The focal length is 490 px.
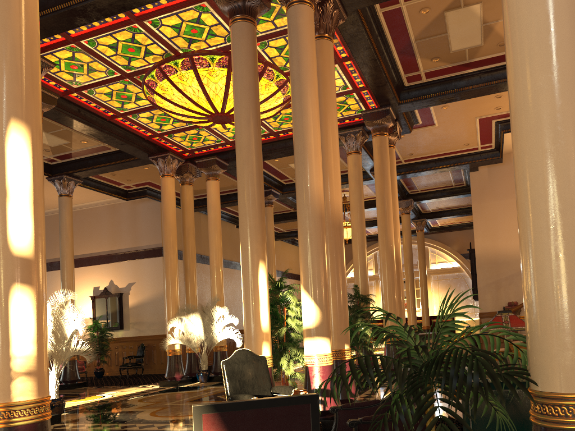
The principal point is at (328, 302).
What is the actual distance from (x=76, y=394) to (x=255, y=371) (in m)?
9.07

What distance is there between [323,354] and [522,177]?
13.4 ft

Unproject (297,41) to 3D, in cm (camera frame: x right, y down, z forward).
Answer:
(-40, -328, 613)

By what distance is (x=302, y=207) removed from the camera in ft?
19.9

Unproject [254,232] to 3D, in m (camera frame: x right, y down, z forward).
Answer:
(-0.94, -0.91, 6.29)

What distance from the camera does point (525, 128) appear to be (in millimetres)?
2090

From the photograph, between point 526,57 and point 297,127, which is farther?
point 297,127

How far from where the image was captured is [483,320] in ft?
51.0

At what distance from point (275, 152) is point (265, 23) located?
5071mm

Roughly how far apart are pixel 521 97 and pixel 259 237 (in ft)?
14.9

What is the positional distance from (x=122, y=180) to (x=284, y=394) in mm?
12924

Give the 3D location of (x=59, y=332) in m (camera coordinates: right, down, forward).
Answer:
(-4.40, 0.50, 8.09)

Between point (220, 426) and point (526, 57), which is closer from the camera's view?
point (526, 57)

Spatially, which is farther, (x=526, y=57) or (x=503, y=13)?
(x=503, y=13)

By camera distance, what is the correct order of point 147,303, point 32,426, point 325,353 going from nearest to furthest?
1. point 32,426
2. point 325,353
3. point 147,303

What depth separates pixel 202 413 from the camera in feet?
7.93

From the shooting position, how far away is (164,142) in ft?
40.7

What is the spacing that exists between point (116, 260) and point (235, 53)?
12.7 metres

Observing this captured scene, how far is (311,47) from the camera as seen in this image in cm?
617

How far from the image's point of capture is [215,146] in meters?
12.8

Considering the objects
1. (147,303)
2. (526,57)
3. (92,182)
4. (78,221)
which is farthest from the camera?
(78,221)

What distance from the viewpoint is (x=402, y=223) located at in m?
18.9

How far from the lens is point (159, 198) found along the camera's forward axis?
1675 cm
